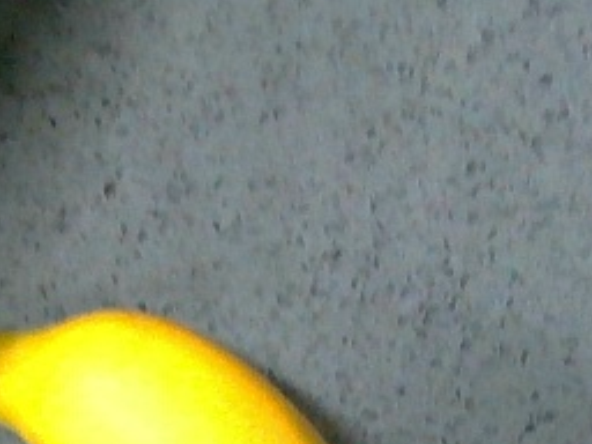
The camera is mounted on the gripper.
depth to the spot at (93, 426): 14.1 cm
the spot at (505, 433) depth value: 17.0 cm
the spot at (463, 174) observed depth: 19.8 cm
the spot at (153, 33) vs the spot at (35, 294) farther: the spot at (153, 33)
distance from the spot at (93, 426) to the spot at (463, 174): 9.7 cm
measured depth of the spot at (21, 290): 18.8 cm
the spot at (366, 403) z distance from camera: 17.4 cm
